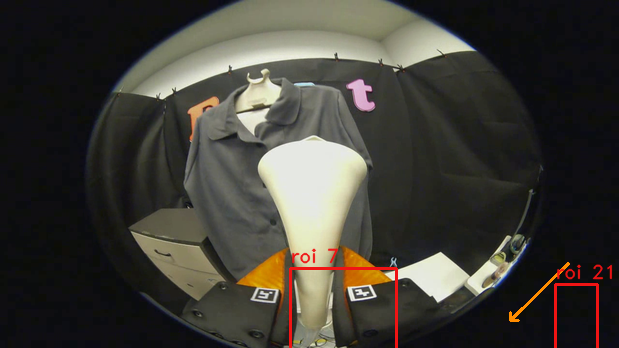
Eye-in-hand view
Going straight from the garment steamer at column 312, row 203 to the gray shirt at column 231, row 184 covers 0.280 m.
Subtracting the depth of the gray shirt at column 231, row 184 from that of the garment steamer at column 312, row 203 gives -0.207 m.
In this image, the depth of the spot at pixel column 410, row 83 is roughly 0.838 m.
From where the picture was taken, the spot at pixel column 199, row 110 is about 0.790 m away.
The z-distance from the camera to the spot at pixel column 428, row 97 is 0.764 m.
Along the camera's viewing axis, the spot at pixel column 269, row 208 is 0.329 m out.
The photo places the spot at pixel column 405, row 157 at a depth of 1.044 m.
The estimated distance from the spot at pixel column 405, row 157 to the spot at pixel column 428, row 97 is 0.592 m.
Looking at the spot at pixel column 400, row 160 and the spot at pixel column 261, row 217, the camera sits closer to the spot at pixel column 261, row 217.
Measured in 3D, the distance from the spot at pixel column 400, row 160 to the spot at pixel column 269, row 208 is 1.053 m.
